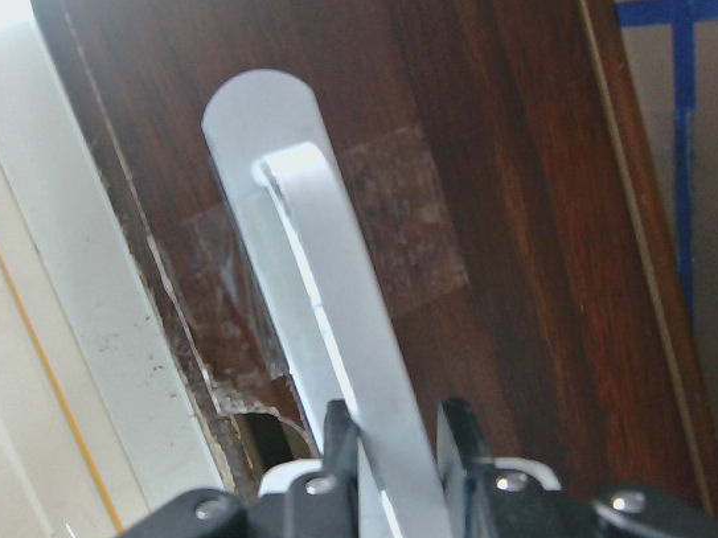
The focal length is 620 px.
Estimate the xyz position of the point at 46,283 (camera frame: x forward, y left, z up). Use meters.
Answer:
(0.206, 0.104, -0.005)

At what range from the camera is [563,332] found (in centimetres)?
25.1

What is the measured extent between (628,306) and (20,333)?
23.1 centimetres

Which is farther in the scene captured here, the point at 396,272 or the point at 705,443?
the point at 705,443

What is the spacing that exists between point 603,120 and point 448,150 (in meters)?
0.07

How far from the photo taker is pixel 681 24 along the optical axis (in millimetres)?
218

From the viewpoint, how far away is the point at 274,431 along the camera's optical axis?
22.6 cm

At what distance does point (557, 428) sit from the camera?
0.838ft

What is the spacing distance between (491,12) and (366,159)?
0.240 ft

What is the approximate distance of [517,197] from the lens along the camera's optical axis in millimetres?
241

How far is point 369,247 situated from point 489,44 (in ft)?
0.29

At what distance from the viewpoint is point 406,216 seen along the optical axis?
0.23 metres

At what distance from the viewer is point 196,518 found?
9.9cm

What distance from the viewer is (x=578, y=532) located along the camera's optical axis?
95 mm

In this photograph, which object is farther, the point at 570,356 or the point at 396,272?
the point at 570,356

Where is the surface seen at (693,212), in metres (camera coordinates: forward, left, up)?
(0.244, -0.131, 0.022)

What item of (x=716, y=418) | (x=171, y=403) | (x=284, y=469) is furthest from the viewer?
(x=716, y=418)

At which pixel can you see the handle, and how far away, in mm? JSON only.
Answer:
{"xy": [332, 261], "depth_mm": 132}
